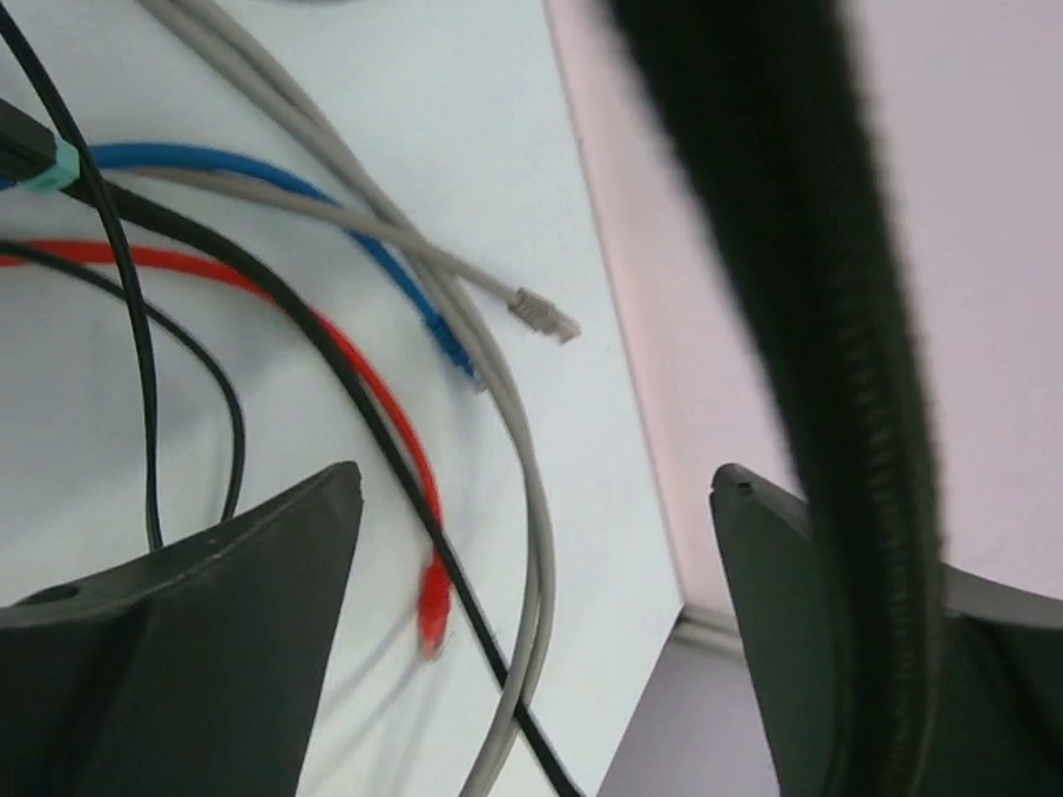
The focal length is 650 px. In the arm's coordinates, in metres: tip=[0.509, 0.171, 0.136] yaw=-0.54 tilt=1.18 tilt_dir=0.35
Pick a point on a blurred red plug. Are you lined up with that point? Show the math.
Blurred red plug: pixel (434, 620)
Going straight down, the gripper lands at: (244, 434)
Offset right in the picture ≈ 0.088 m
Offset up in the picture ≈ -0.096 m
Picture right, in the arm's axes = (cos(yaw), sin(yaw)) = (cos(-0.54), sin(-0.54)) = (0.858, -0.514)
Picture up, in the arm's axes = (-sin(yaw), cos(yaw)) = (0.514, 0.858)
Move = offset right × picture right + offset up × picture up = 0.088 × (0.858, -0.514) + (-0.096) × (0.514, 0.858) = (0.026, -0.128) m
New position = tip + move = (0.509, 0.171) + (0.026, -0.128) = (0.535, 0.043) m
Distance to move = √(0.026² + (-0.128)²) = 0.131 m
Lined up (within 0.02 m)? 0.131 ≥ 0.02, so no
